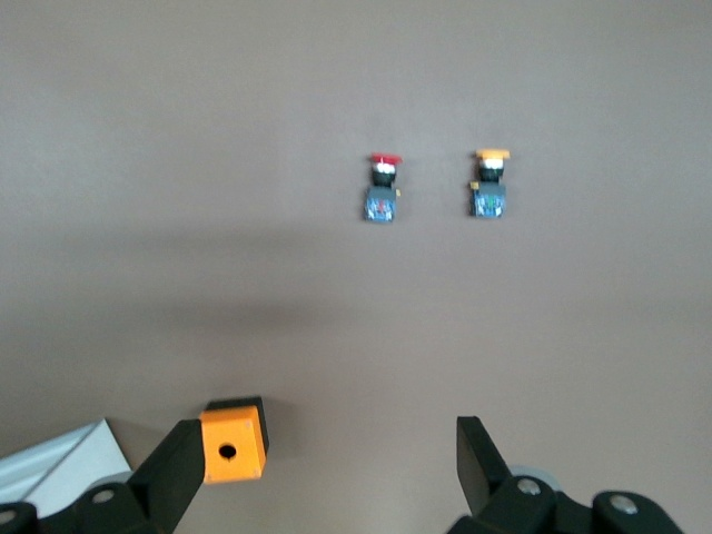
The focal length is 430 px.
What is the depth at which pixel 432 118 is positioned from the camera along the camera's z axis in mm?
515

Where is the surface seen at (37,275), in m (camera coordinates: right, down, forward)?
(-0.406, 0.008, 0.539)

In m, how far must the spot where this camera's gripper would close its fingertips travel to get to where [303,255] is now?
0.390

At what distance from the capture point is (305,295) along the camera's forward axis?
0.551 meters

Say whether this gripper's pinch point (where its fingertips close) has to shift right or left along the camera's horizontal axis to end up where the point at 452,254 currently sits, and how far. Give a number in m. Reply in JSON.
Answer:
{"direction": "right", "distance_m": 0.129}

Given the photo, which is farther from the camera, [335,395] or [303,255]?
[335,395]

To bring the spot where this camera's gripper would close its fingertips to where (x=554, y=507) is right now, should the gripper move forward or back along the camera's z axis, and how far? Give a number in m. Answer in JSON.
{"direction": "back", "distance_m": 0.065}

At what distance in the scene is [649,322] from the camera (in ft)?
1.863

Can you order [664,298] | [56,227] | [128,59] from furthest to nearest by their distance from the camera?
[664,298] → [56,227] → [128,59]

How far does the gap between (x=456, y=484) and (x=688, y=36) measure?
64.0cm

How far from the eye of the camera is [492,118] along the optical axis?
0.516 m

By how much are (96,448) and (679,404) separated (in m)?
0.775

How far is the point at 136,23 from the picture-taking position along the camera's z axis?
48.9cm

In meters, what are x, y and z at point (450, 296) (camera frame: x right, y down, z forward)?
(0.118, 0.036, 0.556)

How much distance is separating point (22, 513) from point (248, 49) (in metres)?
0.509

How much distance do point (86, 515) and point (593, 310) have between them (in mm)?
596

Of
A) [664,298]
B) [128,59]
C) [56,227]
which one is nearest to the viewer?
[128,59]

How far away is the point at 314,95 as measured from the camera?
50.7 cm

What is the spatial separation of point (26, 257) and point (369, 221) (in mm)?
433

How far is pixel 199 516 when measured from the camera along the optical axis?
0.605 meters

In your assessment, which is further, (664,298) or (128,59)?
(664,298)

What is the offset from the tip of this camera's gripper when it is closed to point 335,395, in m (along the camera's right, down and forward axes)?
(-0.020, 0.110, 0.413)

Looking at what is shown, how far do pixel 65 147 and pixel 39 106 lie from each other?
0.172 feet

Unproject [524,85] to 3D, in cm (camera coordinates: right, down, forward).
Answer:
(19.8, -21.9, 51.0)

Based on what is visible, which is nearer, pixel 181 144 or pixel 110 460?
pixel 181 144

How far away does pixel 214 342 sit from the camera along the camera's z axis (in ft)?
1.836

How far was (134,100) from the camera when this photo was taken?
0.504 m
